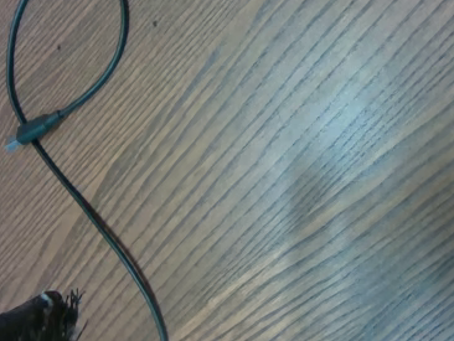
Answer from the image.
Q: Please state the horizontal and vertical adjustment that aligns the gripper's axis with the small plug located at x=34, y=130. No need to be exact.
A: left by 19 cm, then down by 3 cm
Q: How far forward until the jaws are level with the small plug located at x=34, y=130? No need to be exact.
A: ~21 cm
